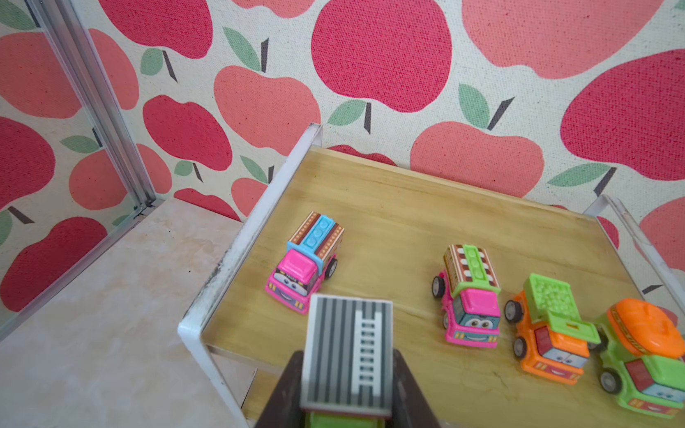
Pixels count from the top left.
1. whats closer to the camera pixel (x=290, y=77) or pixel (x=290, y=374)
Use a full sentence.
Of pixel (x=290, y=77) and pixel (x=290, y=374), the shallower in depth is pixel (x=290, y=374).
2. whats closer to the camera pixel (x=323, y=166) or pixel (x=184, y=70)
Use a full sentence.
Of pixel (x=323, y=166) and pixel (x=184, y=70), the shallower in depth is pixel (x=323, y=166).
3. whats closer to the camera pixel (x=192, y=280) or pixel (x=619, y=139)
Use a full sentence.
Of pixel (x=192, y=280) and pixel (x=619, y=139), the shallower in depth is pixel (x=619, y=139).
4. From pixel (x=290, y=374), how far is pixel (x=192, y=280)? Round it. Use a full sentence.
Pixel (x=290, y=374) and pixel (x=192, y=280) sit about 54 centimetres from each other.
